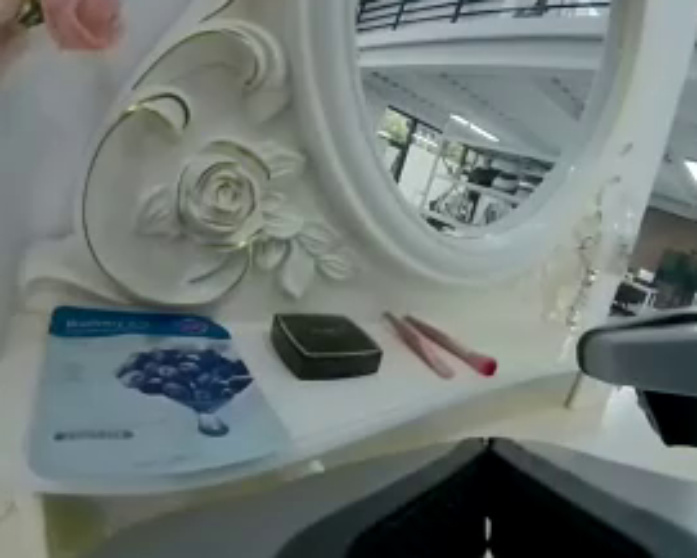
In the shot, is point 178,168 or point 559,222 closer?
point 178,168

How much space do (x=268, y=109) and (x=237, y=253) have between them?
0.102 meters

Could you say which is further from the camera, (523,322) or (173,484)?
(523,322)

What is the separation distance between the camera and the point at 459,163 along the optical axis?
4.290m

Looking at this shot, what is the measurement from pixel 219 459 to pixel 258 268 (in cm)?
15.8

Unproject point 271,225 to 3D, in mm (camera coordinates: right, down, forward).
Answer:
(-57, -39, 297)

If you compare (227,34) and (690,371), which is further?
(227,34)

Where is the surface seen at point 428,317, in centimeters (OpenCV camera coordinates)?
(8.4, 4.3, 41.6)

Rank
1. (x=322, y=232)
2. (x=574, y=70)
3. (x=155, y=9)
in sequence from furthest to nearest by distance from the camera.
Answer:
(x=574, y=70) → (x=322, y=232) → (x=155, y=9)

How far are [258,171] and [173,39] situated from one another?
98 mm

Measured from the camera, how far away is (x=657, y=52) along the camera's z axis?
45.8 centimetres

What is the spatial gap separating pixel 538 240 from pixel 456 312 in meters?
0.157

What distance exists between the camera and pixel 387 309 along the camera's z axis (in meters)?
0.390

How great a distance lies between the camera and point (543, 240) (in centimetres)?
46.9

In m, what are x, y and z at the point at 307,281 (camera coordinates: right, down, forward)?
(-0.034, 0.002, 0.330)

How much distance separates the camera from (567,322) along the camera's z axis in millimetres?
535

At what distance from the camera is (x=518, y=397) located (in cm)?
46.0

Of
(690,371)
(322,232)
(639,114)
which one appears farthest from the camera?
(639,114)

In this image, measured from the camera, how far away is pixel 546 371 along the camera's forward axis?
14.95 inches

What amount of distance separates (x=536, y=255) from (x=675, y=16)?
23.54 inches

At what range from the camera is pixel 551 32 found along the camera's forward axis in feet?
9.496

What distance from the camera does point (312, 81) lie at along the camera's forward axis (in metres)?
0.255

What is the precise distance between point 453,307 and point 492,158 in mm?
4182
